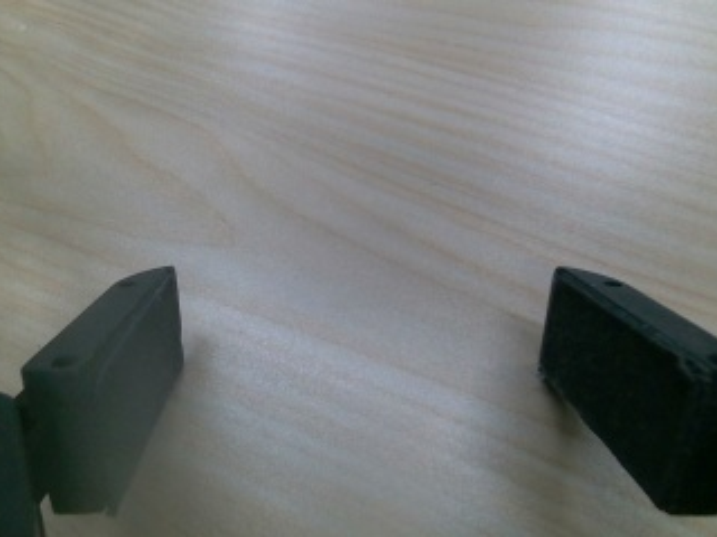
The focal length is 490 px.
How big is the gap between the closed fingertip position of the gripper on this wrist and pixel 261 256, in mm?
26

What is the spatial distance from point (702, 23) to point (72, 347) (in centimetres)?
20.8

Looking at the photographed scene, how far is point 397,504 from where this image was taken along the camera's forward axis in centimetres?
9.4

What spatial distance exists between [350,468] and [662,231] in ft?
0.32

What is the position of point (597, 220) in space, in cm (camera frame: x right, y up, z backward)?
(6.1, 1.2, -12.9)

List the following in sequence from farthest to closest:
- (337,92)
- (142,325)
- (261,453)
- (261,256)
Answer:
(337,92) > (261,256) > (261,453) > (142,325)

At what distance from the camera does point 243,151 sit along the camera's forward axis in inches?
5.24

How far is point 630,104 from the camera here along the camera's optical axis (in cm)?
15.1

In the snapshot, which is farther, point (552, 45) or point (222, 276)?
point (552, 45)

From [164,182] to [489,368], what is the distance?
0.09 m

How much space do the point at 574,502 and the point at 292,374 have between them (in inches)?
2.37

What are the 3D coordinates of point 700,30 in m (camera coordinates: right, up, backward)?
(0.112, 0.079, -0.169)

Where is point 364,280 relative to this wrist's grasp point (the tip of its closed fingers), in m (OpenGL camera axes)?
(0.001, 0.003, -0.004)

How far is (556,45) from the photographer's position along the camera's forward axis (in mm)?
162

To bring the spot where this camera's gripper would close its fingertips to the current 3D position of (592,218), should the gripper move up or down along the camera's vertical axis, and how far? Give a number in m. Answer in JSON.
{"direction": "up", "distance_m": 0.019}

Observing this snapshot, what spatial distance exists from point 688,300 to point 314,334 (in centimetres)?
8.8

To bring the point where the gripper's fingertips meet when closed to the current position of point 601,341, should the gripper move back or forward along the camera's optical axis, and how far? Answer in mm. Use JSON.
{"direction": "back", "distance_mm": 34}

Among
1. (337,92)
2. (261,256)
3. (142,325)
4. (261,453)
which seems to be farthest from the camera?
(337,92)

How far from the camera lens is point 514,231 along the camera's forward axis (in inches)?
4.96

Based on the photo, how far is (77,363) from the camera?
0.191ft

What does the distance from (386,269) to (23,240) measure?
0.297 ft

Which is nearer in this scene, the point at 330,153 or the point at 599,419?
the point at 599,419

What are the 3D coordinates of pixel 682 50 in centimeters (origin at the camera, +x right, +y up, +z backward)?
(10.3, 7.0, -16.3)

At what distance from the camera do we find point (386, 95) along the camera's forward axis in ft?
0.48

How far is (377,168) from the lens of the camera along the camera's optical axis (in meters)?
0.13

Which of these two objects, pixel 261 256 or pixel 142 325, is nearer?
pixel 142 325

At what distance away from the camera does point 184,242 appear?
11.8 centimetres
